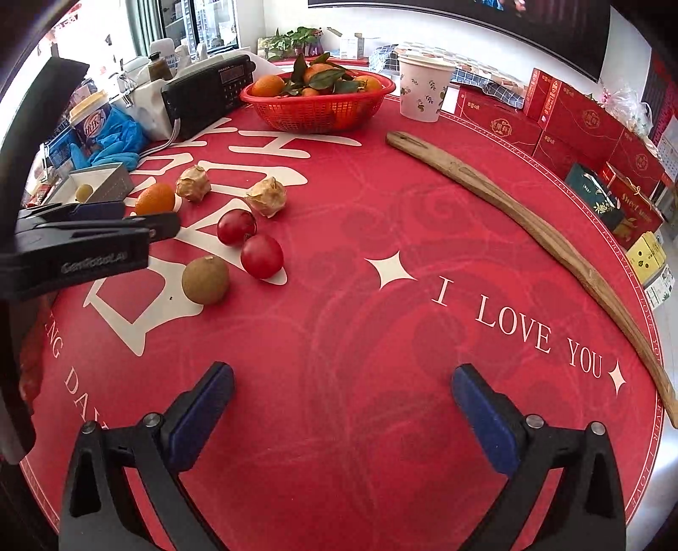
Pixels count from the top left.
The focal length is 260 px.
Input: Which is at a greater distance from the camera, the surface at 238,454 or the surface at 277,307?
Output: the surface at 277,307
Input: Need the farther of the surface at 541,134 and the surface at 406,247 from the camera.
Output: the surface at 541,134
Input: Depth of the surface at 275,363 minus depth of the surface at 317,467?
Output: roughly 2.5 centimetres
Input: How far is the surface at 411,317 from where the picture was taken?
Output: roughly 12.9 centimetres
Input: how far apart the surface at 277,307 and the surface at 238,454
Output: roughly 7.6 centimetres
